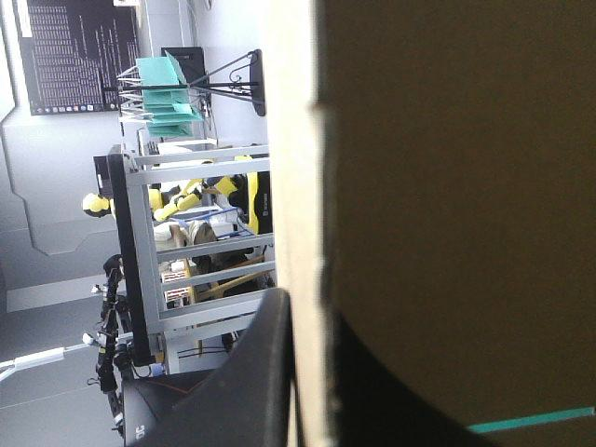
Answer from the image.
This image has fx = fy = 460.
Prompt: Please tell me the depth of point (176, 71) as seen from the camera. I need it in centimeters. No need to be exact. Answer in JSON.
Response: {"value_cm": 343}

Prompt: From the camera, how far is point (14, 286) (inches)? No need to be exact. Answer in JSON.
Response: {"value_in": 202}

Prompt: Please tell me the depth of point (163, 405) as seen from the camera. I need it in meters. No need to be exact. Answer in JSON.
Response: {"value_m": 1.47}

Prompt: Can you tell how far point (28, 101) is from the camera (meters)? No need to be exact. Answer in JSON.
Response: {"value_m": 4.88}

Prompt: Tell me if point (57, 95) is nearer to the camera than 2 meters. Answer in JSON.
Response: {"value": false}

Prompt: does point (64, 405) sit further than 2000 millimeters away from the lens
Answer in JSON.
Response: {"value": true}

